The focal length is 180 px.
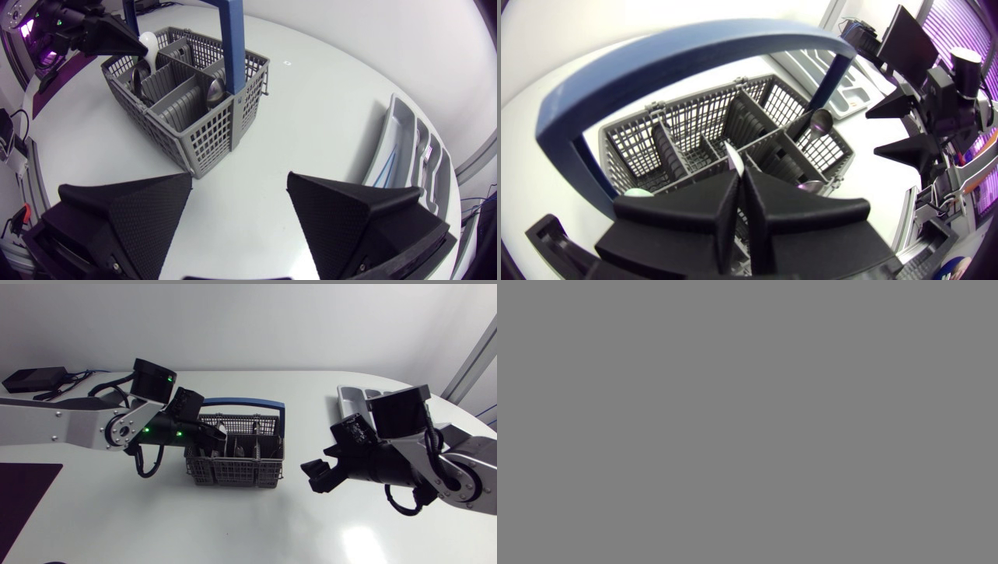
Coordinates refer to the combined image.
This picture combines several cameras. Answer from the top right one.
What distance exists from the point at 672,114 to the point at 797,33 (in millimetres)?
145

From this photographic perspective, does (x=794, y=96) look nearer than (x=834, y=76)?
No

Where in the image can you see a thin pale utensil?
[733, 158]

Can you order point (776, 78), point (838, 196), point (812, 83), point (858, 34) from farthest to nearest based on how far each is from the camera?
point (858, 34), point (812, 83), point (838, 196), point (776, 78)

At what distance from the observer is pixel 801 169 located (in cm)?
16.7

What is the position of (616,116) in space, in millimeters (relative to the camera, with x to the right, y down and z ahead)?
(-223, -19, 256)

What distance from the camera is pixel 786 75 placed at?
18.56 inches

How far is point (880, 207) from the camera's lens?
0.263 meters

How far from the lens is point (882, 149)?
163 mm

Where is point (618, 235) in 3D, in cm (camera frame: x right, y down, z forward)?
(-3.1, 2.7, 3.0)

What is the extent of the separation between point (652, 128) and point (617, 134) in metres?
0.037

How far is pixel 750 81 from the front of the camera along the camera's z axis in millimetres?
207

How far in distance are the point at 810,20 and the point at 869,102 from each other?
2.793 ft

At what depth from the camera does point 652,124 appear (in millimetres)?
157

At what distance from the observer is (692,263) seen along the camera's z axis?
1.08 inches

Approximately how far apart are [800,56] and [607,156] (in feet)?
1.787

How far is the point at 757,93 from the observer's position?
23.6 centimetres

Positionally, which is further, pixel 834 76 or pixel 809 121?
pixel 809 121
